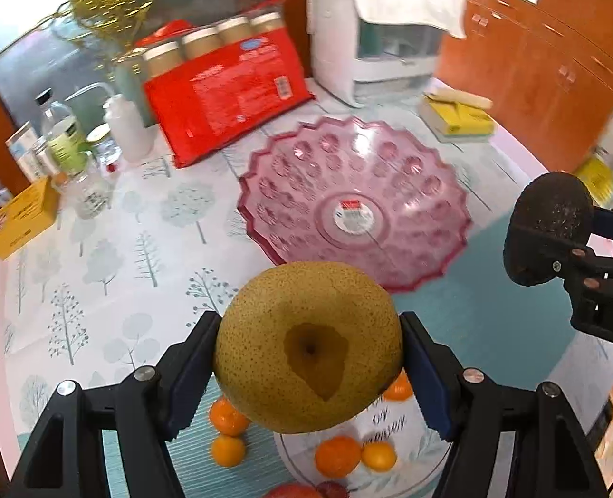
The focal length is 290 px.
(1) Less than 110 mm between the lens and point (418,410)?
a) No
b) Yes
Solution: a) No
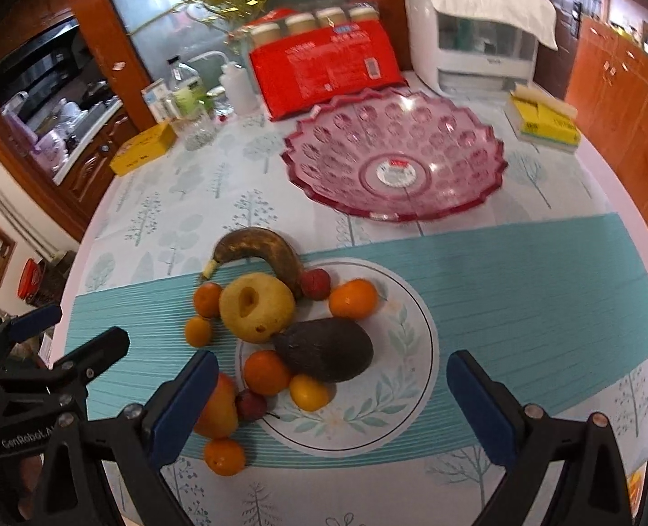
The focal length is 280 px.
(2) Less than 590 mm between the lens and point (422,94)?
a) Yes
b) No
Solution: a) Yes
